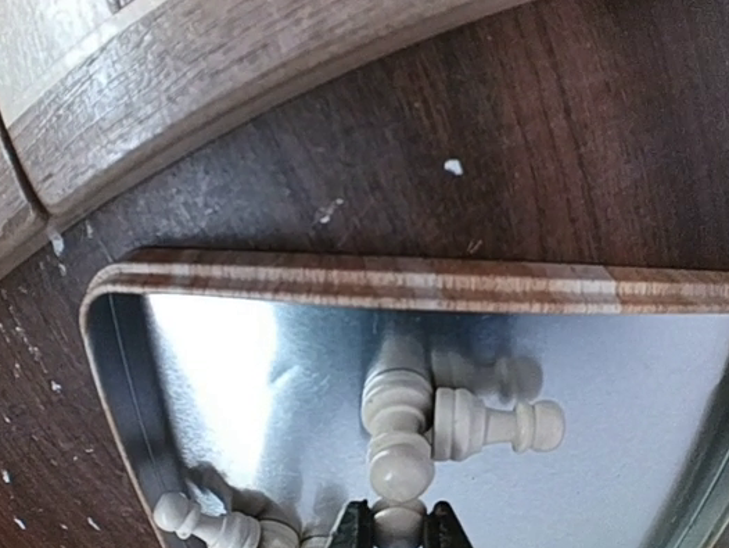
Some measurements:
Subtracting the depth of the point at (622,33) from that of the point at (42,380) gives 4 centimetres.
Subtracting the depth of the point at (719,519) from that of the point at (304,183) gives -3 centimetres.
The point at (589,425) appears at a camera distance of 10 centimetres.
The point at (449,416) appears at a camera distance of 9 centimetres.
